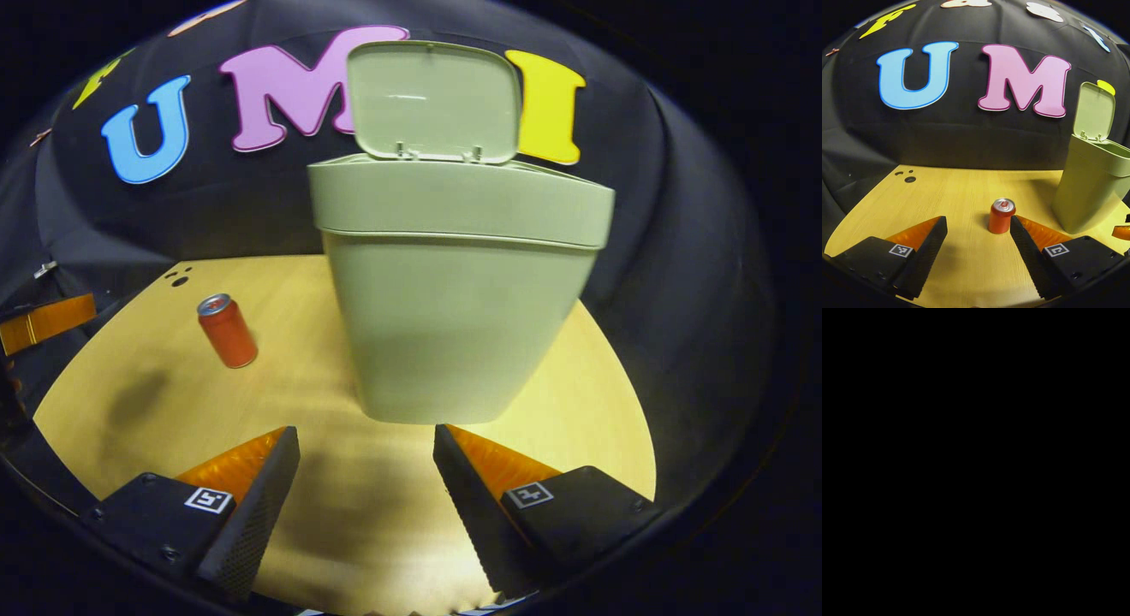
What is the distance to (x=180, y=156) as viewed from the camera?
1.126 ft

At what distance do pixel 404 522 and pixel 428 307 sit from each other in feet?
0.786

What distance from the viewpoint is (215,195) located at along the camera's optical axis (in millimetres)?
461

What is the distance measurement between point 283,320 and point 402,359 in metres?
0.319

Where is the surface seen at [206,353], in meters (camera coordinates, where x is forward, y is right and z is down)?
(0.366, -0.338, 0.087)

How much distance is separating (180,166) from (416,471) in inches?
30.41

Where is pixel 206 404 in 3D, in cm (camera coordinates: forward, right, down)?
(28.6, -27.8, 15.5)

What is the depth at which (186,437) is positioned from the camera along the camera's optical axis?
231 millimetres

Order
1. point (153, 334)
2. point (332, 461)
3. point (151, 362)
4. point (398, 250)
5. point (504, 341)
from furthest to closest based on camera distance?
point (153, 334) > point (151, 362) > point (332, 461) > point (504, 341) > point (398, 250)

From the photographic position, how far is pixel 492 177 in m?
0.125

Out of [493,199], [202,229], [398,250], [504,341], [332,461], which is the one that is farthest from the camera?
[202,229]

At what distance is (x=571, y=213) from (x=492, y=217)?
0.181 feet

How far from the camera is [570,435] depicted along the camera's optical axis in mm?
275

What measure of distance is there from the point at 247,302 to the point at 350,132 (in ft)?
1.427

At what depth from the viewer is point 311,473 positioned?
0.233 meters

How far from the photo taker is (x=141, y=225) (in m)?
0.451

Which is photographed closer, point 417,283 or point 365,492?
point 417,283

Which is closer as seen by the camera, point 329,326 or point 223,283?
point 329,326

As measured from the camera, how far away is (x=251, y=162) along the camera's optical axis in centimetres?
41.2

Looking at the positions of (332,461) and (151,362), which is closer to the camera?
(332,461)

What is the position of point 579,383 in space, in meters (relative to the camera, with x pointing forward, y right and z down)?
(0.347, 0.261, 0.123)

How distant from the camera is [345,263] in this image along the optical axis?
168 millimetres

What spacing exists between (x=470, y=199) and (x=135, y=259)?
1.016m
